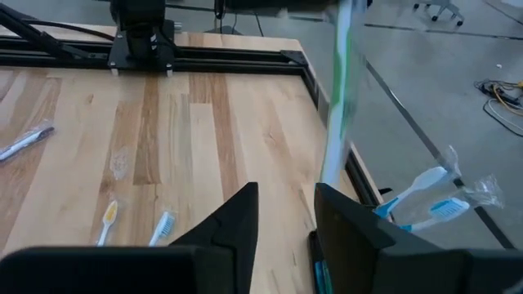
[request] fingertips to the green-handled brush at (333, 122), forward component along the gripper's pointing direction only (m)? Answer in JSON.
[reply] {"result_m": 0.045}
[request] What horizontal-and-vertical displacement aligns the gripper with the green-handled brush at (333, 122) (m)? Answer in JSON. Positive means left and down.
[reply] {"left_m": -0.029, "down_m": -0.018}
